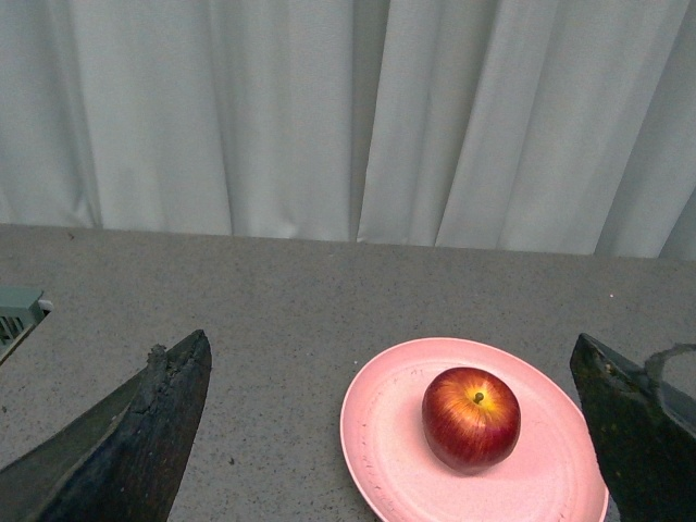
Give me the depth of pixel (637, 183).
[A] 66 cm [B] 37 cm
A

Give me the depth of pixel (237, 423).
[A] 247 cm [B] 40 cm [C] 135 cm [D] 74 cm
B

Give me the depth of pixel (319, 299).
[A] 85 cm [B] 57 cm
B

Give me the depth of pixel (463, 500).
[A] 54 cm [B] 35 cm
B

